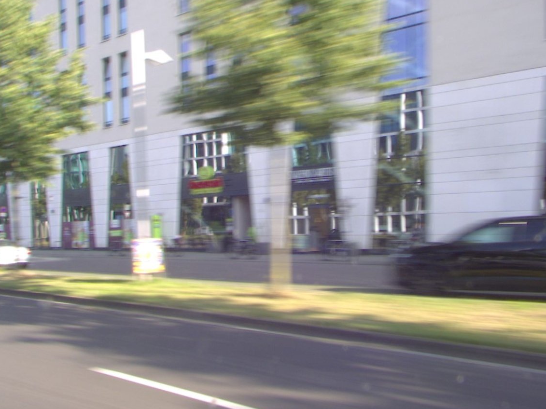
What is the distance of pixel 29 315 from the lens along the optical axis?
30.1 feet

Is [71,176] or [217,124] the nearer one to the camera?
[217,124]

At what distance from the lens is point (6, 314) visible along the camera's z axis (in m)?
9.31

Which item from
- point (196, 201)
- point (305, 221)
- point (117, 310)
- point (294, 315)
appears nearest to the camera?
point (294, 315)

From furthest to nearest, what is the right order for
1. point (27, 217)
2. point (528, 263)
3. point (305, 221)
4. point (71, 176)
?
point (27, 217), point (71, 176), point (305, 221), point (528, 263)

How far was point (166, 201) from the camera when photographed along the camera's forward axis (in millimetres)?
29908

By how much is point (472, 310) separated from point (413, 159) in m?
14.4

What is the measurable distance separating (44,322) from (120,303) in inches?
71.3

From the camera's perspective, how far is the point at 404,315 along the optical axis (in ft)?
25.2

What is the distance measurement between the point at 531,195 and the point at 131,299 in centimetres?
1599

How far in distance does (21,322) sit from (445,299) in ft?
25.9

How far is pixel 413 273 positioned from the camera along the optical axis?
972 cm

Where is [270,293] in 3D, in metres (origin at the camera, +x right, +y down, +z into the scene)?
(-0.04, 1.80, 9.92)

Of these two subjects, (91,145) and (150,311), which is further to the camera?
(91,145)

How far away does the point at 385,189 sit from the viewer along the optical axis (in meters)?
25.4

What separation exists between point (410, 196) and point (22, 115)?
18.0 metres

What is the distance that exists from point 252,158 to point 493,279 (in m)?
18.5

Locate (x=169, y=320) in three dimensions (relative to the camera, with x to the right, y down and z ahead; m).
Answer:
(-1.90, 2.04, 8.62)

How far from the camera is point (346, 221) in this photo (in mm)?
22804

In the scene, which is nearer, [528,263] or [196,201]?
[528,263]

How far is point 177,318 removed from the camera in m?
8.86

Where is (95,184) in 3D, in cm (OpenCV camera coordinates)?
(-1251, -129, 3382)

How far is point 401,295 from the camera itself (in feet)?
34.6
